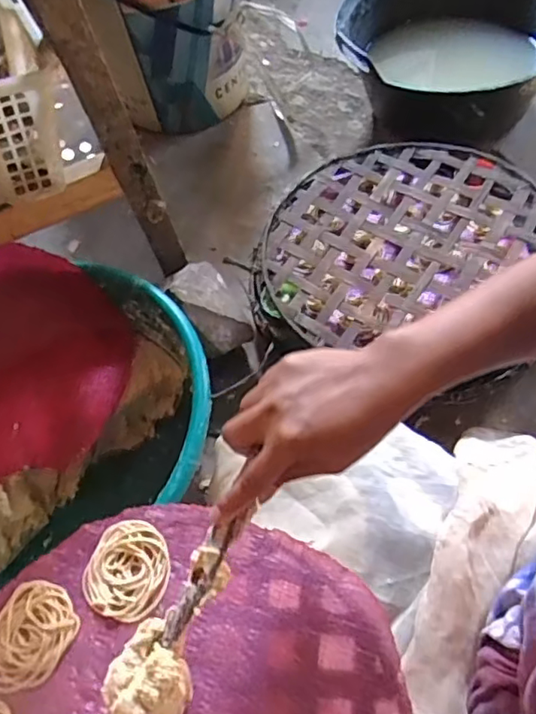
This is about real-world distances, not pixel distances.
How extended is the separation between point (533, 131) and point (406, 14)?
35.6 cm

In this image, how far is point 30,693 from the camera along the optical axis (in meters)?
0.461

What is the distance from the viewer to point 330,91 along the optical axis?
1210 millimetres

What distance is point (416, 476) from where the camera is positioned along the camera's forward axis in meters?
0.619

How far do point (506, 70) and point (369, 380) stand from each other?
0.926m

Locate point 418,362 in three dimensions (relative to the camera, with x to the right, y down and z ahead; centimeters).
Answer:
(10.2, 0.4, 39.4)

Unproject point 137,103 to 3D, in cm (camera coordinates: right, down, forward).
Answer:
(-25.6, -50.1, 115.5)

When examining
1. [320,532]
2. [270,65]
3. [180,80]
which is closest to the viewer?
[320,532]

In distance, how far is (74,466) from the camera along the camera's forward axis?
0.753 m

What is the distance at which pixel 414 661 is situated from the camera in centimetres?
49.7

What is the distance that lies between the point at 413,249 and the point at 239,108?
1.925 ft

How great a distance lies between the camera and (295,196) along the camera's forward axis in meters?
0.915

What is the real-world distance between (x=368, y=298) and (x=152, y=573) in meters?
0.455

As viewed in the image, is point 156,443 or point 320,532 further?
point 156,443

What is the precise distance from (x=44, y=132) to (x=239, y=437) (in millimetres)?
446

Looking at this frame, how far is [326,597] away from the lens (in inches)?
18.19

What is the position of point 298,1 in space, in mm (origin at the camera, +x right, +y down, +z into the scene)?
(76, -895, 1439)

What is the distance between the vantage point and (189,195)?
1.085m

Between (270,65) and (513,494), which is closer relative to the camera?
(513,494)

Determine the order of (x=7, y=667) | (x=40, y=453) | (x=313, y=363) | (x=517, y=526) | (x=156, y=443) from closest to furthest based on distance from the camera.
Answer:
(x=313, y=363), (x=7, y=667), (x=517, y=526), (x=40, y=453), (x=156, y=443)

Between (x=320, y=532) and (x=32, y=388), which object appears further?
(x=32, y=388)

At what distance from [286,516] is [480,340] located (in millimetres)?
309

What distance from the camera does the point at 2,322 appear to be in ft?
2.545
